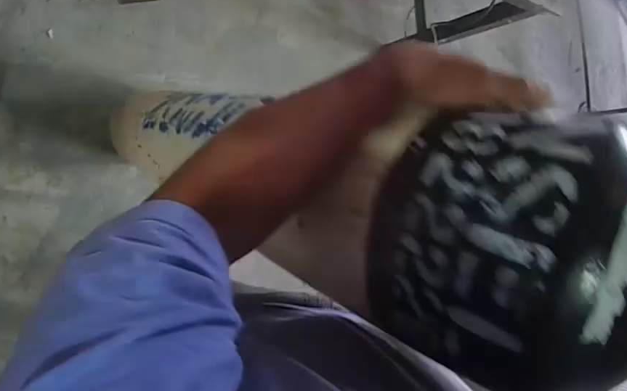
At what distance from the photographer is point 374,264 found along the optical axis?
12.54 inches

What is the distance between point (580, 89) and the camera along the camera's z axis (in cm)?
224.8

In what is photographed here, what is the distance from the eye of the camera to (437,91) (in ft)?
1.07

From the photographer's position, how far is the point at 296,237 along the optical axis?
402 mm

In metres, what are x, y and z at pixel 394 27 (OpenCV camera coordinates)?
(0.312, -0.604, 1.546)

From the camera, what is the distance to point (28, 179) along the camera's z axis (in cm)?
107.8

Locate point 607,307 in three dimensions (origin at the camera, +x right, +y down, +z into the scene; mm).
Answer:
(158, 64, 197)

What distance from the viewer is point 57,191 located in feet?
3.66

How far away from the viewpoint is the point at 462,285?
0.26m

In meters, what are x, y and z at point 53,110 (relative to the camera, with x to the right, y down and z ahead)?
(-0.734, -0.231, 1.099)

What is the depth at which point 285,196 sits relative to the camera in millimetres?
315

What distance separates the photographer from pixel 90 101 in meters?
1.15
